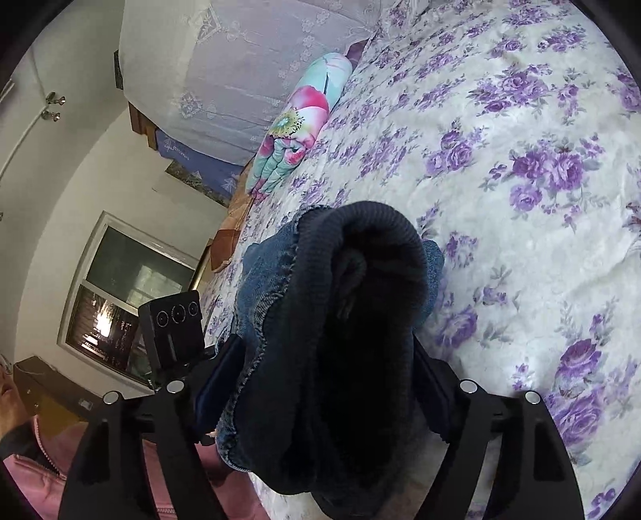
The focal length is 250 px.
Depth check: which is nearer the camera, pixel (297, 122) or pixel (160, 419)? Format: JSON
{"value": "pixel (160, 419)"}
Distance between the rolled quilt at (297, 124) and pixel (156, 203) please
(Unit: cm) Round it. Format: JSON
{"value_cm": 170}
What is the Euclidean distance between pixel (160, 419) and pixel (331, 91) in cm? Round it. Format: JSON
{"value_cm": 71}
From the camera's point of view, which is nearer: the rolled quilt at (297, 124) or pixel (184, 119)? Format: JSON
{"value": "rolled quilt at (297, 124)"}
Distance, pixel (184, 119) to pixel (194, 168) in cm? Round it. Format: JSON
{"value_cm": 67}
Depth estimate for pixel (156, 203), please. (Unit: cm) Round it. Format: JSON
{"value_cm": 160}
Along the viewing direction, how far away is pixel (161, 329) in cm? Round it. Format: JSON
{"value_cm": 22}
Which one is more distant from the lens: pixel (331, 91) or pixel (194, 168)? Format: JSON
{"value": "pixel (194, 168)"}
